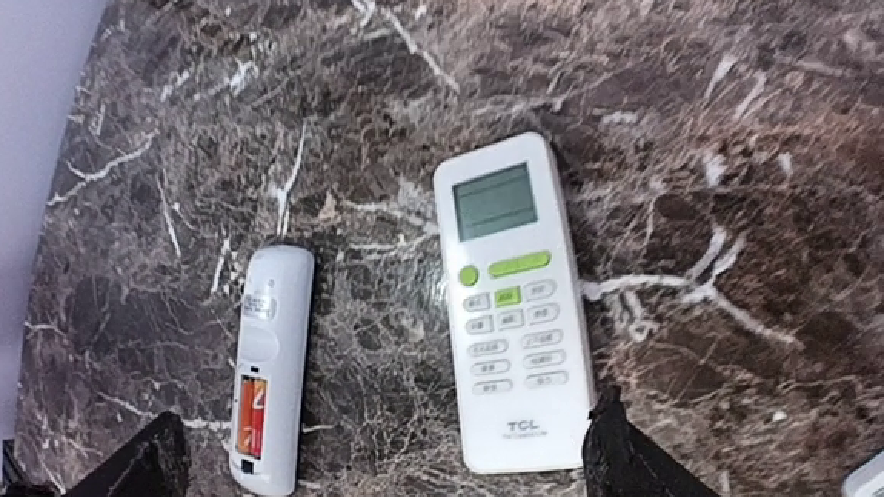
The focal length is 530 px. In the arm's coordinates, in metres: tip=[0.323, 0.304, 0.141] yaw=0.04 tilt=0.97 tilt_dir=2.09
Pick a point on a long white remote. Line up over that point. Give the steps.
Long white remote: at (523, 366)
Going straight down, the gripper lands at: (553, 403)
Offset right in the image ≈ -0.011 m
Offset up in the image ≈ 0.015 m
Image right, in the arm's axes = (cos(yaw), sin(yaw)) = (cos(0.04), sin(0.04)) = (0.999, 0.040)
Image up, in the arm's axes = (-sin(yaw), cos(yaw)) = (-0.040, 0.999)
Move = offset right · image right + offset up · image up = -0.011 · (0.999, 0.040) + 0.015 · (-0.040, 0.999) = (-0.012, 0.015) m
Target = tip + move = (0.323, 0.304) + (-0.012, 0.015) = (0.311, 0.319) m
Length of the move = √((-0.012)² + 0.015²) = 0.019 m
Already lined up (within 0.02 m)? 0.019 < 0.02, so yes
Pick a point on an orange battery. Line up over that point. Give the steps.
Orange battery: at (260, 383)
Going straight down, the gripper lands at: (553, 403)
Offset right in the image ≈ -0.156 m
Offset up in the image ≈ 0.007 m
Image right, in the arm's axes = (cos(yaw), sin(yaw)) = (cos(0.04), sin(0.04)) = (0.999, 0.040)
Image up, in the arm's axes = (-sin(yaw), cos(yaw)) = (-0.040, 0.999)
Move = offset right · image right + offset up · image up = -0.156 · (0.999, 0.040) + 0.007 · (-0.040, 0.999) = (-0.156, 0.001) m
Target = tip + move = (0.323, 0.304) + (-0.156, 0.001) = (0.167, 0.305) m
Length of the move = √((-0.156)² + 0.001²) = 0.156 m
Already lined up (within 0.02 m)? 0.156 ≥ 0.02, so no
